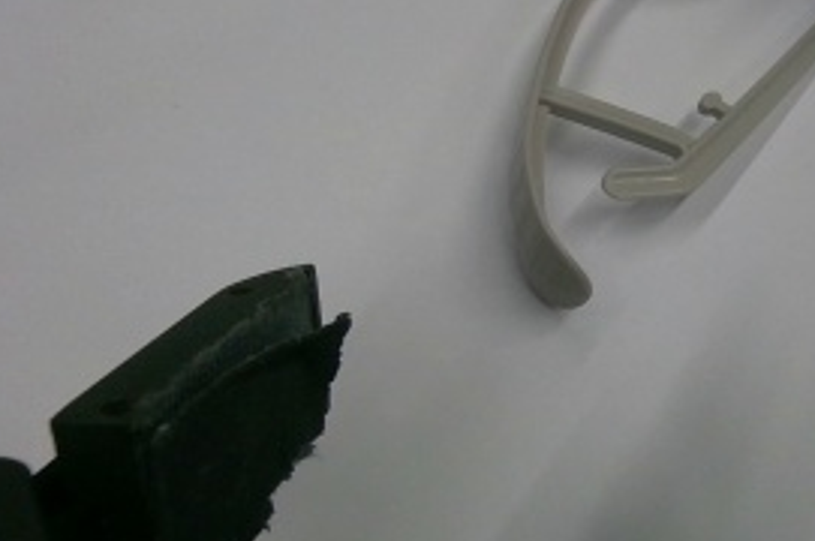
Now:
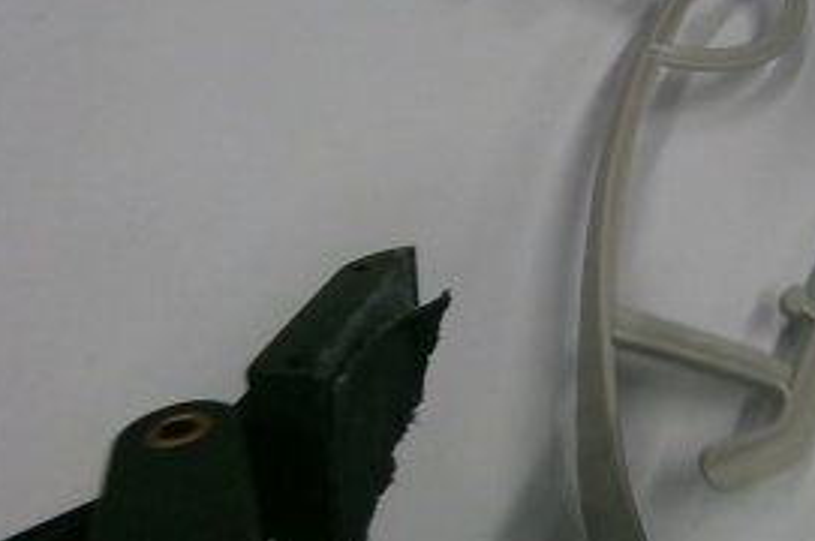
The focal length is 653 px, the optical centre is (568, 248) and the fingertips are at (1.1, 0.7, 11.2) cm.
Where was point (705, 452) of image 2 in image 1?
[606, 174]
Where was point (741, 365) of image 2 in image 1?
[650, 130]
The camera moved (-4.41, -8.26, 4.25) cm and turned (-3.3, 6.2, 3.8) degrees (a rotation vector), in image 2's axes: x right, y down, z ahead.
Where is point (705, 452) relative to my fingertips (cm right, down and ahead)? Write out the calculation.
In image 1: (606, 174)
Lens distortion: small
Without the rotation = (606, 174) rotated by (3.3, -6.2, -3.8) degrees = (529, 136)
Shift in y = 136 − 452 = -316 px
Pixels from centre = 136 − 248 = -112 px
Depth = (focal length × move down − pixels from centre × move ahead) ÷ shift = (653 × (-8.26) − (-112) × 4.25) ÷ (-316) = (-5393.78 − (-476)) ÷ (-316) = -4917.78 ÷ (-316) = 15.6 cm
Right of the camera = (x − centre x) × depth ÷ focal length = (705 − 568) × 15.6 ÷ 653 = 3.3 cm
Down from the camera = (y − centre y) × depth ÷ focal length = (452 − 248) × 15.6 ÷ 653 = 4.9 cm
Offset = (right, down, depth) − fingertips = (3.3, 4.9, 15.6) − (1.1, 0.7, 11.2) = (2.2, 4.2, 4.4) cm
Is that point where the fingertips would close? no
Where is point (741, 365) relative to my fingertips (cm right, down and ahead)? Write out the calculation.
In image 1: (650, 130)
Lens distortion: small
Without the rotation = (650, 130) rotated by (3.3, -6.2, -3.8) degrees = (570, 89)
Shift in y = 89 − 365 = -276 px
Pixels from centre = 89 − 248 = -159 px
Depth = (focal length × move down − pixels from centre × move ahead) ÷ shift = (653 × (-8.26) − (-159) × 4.25) ÷ (-276) = (-5393.78 − (-675.75)) ÷ (-276) = -4718.03 ÷ (-276) = 17.1 cm
Right of the camera = (x − centre x) × depth ÷ focal length = (741 − 568) × 17.1 ÷ 653 = 4.5 cm
Down from the camera = (y − centre y) × depth ÷ focal length = (365 − 248) × 17.1 ÷ 653 = 3.1 cm
Offset = (right, down, depth) − fingertips = (4.5, 3.1, 17.1) − (1.1, 0.7, 11.2) = (3.4, 2.4, 5.9) cm
Is that point where the fingertips would close? no
